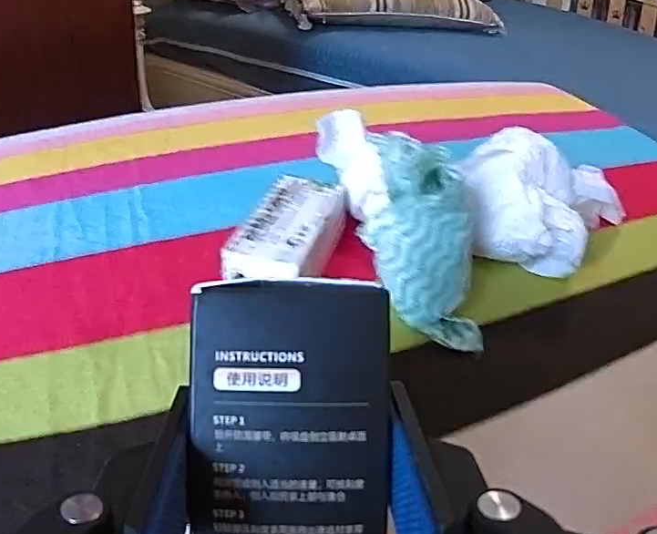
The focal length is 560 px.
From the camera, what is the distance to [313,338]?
10.8cm

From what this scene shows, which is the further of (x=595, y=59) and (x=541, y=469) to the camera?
(x=595, y=59)

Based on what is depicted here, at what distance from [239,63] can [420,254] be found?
55.35 inches

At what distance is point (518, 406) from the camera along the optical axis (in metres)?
0.198

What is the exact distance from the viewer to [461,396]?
7.97 inches

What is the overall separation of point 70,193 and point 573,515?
0.309 metres

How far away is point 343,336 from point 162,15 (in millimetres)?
1830

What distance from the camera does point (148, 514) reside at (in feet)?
0.244

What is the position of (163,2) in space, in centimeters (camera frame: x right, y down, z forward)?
(-54.8, -89.9, 170.0)

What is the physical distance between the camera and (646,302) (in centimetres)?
25.3

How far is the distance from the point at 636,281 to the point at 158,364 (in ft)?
0.786

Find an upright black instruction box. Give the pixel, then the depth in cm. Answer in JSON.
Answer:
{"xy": [288, 485], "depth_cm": 9.8}

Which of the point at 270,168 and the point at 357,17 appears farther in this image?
the point at 357,17

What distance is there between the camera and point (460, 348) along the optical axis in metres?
0.219

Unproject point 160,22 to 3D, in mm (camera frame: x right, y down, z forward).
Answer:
(-541, -805, 1667)

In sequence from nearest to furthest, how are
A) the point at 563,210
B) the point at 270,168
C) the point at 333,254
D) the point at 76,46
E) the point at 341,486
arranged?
the point at 341,486, the point at 563,210, the point at 333,254, the point at 270,168, the point at 76,46

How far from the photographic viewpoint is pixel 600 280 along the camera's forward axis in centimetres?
26.7

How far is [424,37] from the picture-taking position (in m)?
1.282
